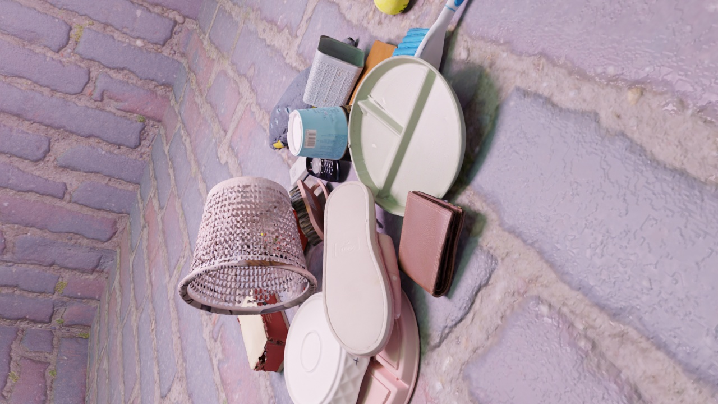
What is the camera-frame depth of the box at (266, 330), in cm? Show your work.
Opposite edges: (256, 289), (277, 372)
Actual size across the line of sight ~ 17.1 cm
Apparent size = sqrt((277 - 256)**2 + (372 - 289)**2) = 86 px
Focal length ~ 510 px
Distance from the camera = focal length * actual size / apparent size = 510 * 17.1 / 86 = 101.4 cm
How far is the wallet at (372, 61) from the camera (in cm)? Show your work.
Opposite edges: (386, 42), (350, 104)
Actual size across the line of sight ~ 12.7 cm
Apparent size = sqrt((386 - 350)**2 + (104 - 42)**2) = 72 px
Distance from the camera = focal length * actual size / apparent size = 510 * 12.7 / 72 = 90.0 cm
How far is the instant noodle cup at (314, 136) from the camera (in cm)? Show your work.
Opposite edges: (286, 133), (348, 133)
Actual size across the line of sight ~ 10.8 cm
Apparent size = 348 - 286 = 62 px
Distance from the camera = focal length * actual size / apparent size = 510 * 10.8 / 62 = 88.8 cm
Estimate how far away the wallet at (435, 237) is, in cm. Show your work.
Opposite edges: (439, 198), (422, 288)
Actual size across the line of sight ~ 12.3 cm
Apparent size = sqrt((439 - 422)**2 + (288 - 198)**2) = 92 px
Distance from the camera = focal length * actual size / apparent size = 510 * 12.3 / 92 = 68.2 cm
